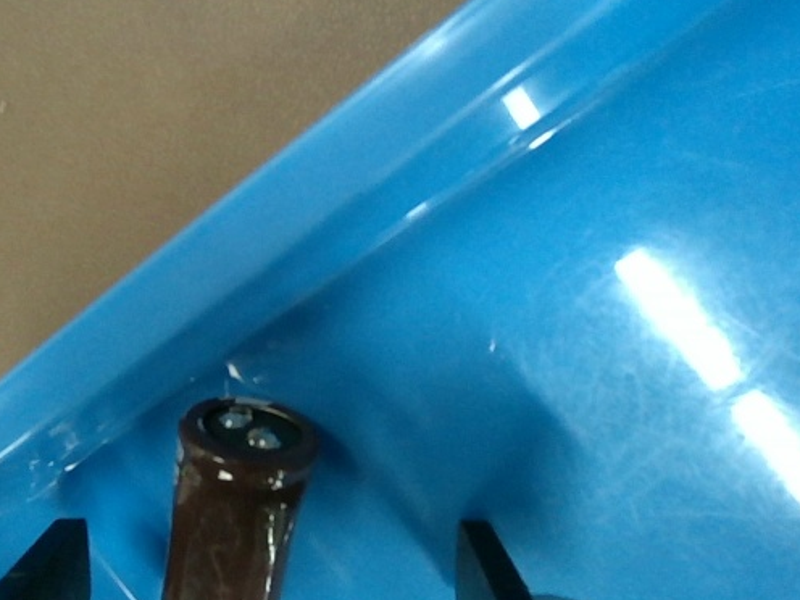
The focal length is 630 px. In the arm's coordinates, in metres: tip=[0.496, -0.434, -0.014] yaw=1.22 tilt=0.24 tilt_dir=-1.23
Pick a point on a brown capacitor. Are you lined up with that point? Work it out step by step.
Brown capacitor: pixel (233, 550)
Going straight down, the gripper lands at: (272, 556)
Gap right in the image ≈ 0.002 m
Gap up in the image ≈ 0.025 m
Image right, in the arm's axes = (cos(yaw), sin(yaw)) = (cos(1.22), sin(1.22)) = (0.344, 0.939)
Image up, in the arm's axes = (-sin(yaw), cos(yaw)) = (-0.939, 0.344)
Move = gap right × image right + gap up × image up = 0.002 × (0.344, 0.939) + 0.025 × (-0.939, 0.344) = (-0.023, 0.010) m
New position = tip + move = (0.496, -0.434) + (-0.023, 0.010) = (0.473, -0.424) m
Distance to move = √((-0.023)² + 0.010²) = 0.025 m
Lined up (within 0.02 m)? 0.025 ≥ 0.02, so no
